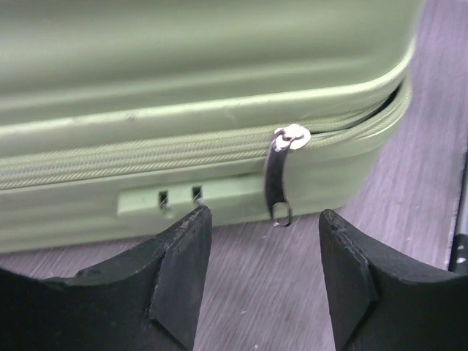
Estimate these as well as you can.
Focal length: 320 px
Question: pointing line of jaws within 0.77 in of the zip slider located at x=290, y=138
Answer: no

